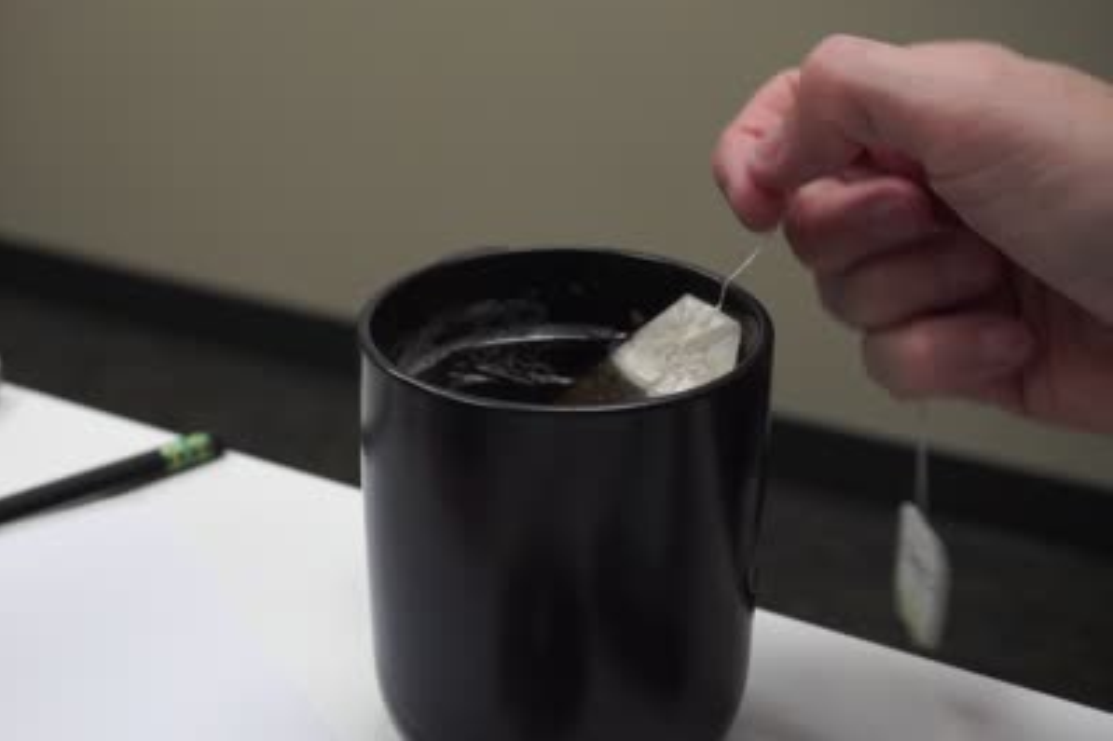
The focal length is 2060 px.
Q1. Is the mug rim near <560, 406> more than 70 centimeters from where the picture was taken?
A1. no

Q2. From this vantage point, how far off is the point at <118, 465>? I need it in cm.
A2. 56.2 centimeters

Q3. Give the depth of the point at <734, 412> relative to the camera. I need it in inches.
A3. 16.2 inches

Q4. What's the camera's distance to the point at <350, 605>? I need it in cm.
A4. 51.4 centimeters

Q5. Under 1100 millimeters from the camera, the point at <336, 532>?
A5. yes

